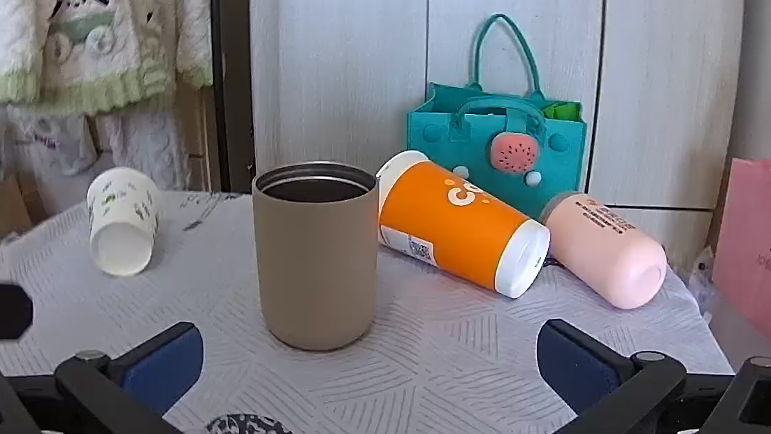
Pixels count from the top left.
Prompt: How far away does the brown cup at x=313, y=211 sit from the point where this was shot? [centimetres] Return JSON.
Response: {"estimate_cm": 27.9}

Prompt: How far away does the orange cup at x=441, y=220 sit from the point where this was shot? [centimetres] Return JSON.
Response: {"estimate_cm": 39.0}

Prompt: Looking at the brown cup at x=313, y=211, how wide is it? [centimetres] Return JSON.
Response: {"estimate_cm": 7.2}

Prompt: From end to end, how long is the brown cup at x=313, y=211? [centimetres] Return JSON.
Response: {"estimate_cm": 11.8}

